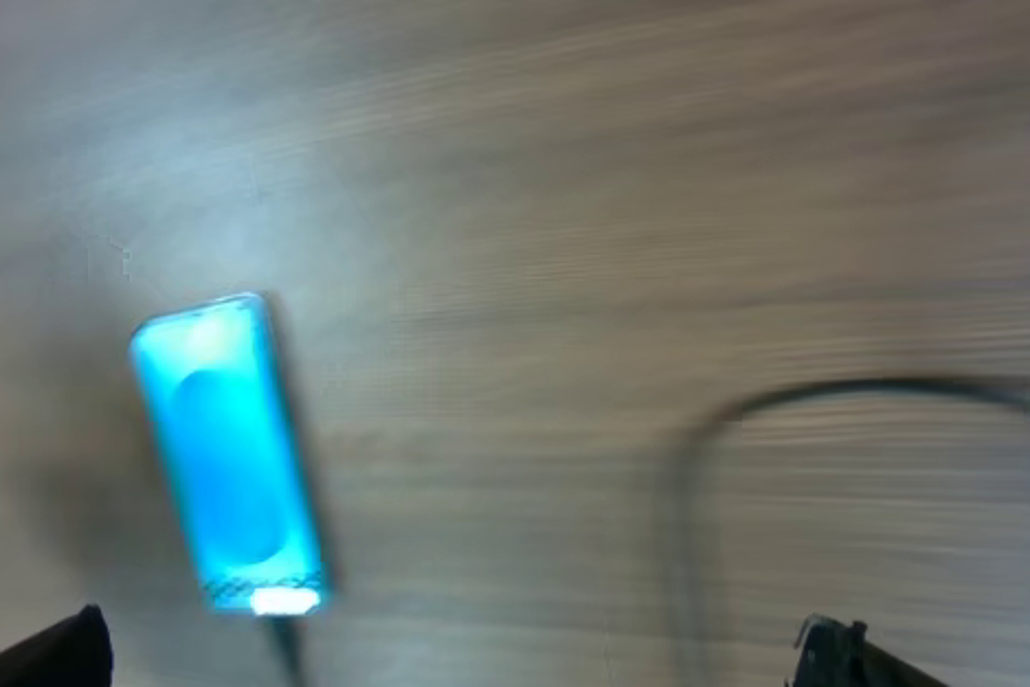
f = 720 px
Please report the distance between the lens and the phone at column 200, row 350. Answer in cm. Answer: The phone at column 200, row 350 sits about 31.8cm away.
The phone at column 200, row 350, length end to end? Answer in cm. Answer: Maybe 14.7cm.
